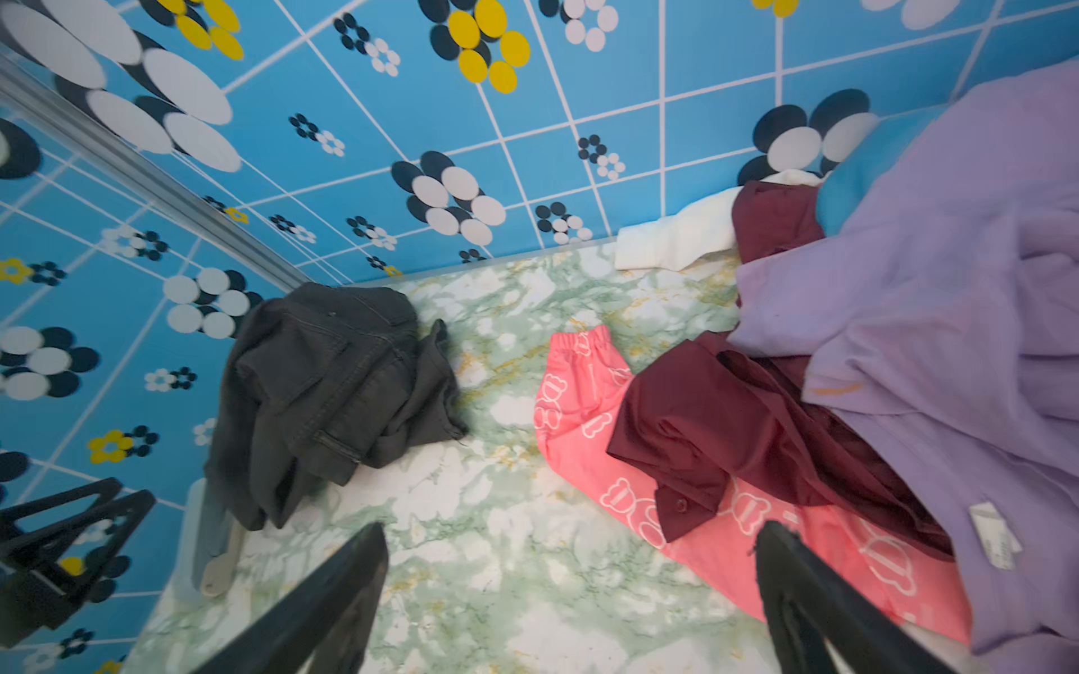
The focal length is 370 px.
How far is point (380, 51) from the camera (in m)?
0.429
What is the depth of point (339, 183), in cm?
59.6
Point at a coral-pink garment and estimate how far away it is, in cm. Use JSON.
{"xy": [912, 586], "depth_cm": 25.0}
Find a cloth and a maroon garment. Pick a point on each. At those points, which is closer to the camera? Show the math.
Cloth: pixel (339, 391), depth ≈ 47.1 cm
Maroon garment: pixel (717, 417), depth ≈ 31.7 cm
Compare the depths: 31.7 < 47.1
Answer: maroon garment
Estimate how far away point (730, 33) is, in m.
0.367
